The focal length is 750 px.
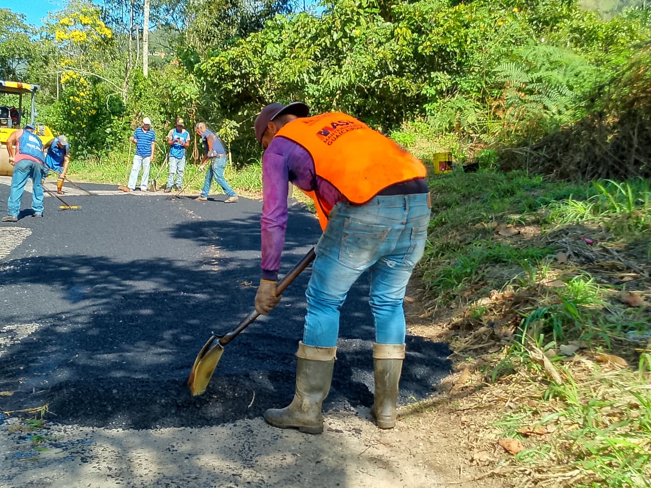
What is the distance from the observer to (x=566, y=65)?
12.3 meters

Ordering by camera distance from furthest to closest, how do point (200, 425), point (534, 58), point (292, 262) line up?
point (534, 58), point (292, 262), point (200, 425)

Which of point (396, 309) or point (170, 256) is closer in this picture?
point (396, 309)

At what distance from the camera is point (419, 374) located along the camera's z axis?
424cm

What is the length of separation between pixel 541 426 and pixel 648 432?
1.47ft

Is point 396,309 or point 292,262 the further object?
point 292,262

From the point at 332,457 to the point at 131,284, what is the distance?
3.61 metres

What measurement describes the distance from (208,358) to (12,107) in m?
21.1

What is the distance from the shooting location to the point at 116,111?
24046 millimetres

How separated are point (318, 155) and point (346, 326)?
7.13 ft

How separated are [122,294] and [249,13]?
61.1ft

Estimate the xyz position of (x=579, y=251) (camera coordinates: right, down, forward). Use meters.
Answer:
(1.80, 0.05, 5.46)

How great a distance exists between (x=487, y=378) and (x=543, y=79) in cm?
922

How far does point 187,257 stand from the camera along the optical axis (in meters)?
7.76

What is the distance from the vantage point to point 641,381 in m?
3.47

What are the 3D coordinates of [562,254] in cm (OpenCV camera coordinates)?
(169, 8, 547)

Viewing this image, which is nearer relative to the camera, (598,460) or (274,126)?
(598,460)

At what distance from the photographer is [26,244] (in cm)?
842

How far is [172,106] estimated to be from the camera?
70.1 feet

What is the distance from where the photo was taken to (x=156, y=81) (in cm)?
2292

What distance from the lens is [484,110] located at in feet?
49.8

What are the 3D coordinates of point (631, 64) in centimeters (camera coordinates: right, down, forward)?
(366, -215, 924)

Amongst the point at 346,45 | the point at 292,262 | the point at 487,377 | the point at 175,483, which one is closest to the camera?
the point at 175,483
